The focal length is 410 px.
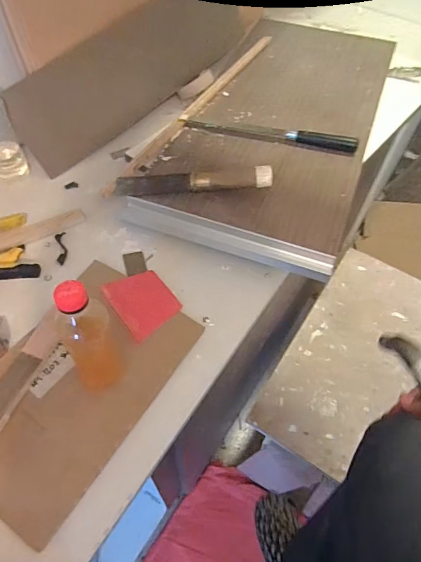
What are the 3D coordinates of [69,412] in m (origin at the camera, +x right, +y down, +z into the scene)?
(-0.173, 0.160, 0.496)

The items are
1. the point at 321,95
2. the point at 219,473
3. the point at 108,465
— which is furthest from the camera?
the point at 219,473

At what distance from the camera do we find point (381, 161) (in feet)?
4.727

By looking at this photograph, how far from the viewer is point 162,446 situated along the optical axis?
1.589ft

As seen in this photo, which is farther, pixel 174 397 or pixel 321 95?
pixel 321 95

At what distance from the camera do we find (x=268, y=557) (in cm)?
75.8

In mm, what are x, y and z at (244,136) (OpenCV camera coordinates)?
(64, -269, 756)

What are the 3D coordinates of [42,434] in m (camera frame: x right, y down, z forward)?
(-0.199, 0.182, 0.482)

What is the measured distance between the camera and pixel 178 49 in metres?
0.822

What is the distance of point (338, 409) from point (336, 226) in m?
0.469

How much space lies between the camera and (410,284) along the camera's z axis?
3.620ft

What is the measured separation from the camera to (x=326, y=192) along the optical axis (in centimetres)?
66.9

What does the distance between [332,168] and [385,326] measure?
52.7 cm

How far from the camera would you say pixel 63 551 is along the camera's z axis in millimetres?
417

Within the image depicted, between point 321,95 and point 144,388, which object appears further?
point 321,95

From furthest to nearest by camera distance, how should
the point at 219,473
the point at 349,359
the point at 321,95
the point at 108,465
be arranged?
1. the point at 219,473
2. the point at 349,359
3. the point at 321,95
4. the point at 108,465

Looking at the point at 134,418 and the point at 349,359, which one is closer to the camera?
the point at 134,418

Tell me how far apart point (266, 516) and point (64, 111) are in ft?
2.849

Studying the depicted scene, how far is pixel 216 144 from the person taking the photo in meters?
0.740

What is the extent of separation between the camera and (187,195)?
25.85 inches

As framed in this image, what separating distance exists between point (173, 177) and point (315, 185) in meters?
0.236

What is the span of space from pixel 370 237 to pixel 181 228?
4.553 ft

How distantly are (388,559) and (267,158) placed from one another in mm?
597
